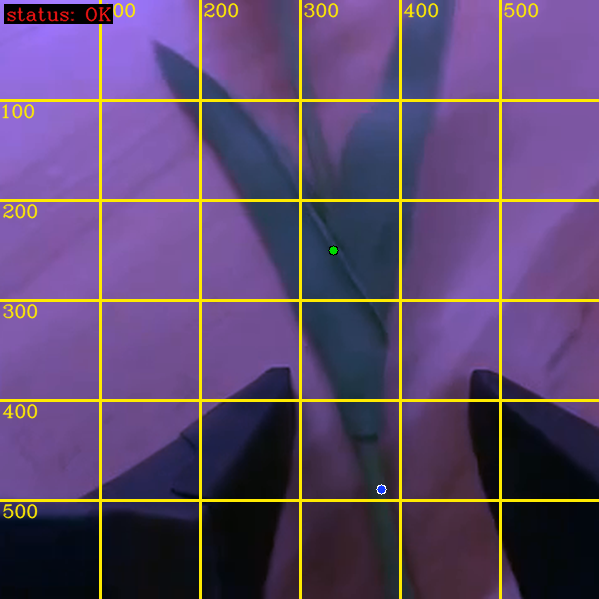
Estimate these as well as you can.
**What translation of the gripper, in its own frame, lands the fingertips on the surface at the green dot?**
11 millimeters to the left, 30 millimeters up, 3 millimeters forward.

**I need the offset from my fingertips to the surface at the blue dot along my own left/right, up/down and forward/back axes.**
2 millimeters to the left, 7 millimeters down, 19 millimeters back.

